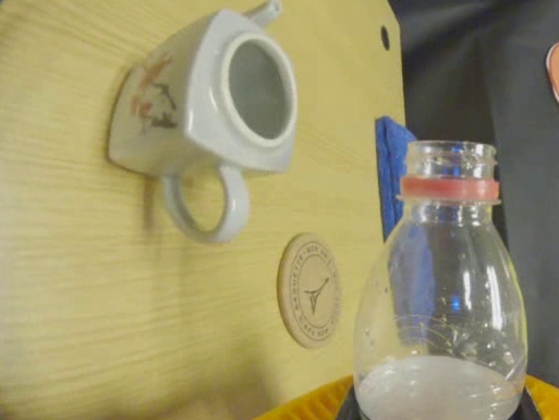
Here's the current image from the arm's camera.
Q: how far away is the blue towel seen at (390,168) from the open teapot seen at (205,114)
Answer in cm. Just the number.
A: 44.5
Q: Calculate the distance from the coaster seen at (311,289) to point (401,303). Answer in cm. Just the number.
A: 20.7
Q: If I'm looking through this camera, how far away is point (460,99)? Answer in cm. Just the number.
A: 64.4
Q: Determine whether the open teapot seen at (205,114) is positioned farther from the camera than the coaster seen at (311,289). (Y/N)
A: N.
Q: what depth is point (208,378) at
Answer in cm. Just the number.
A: 18.6
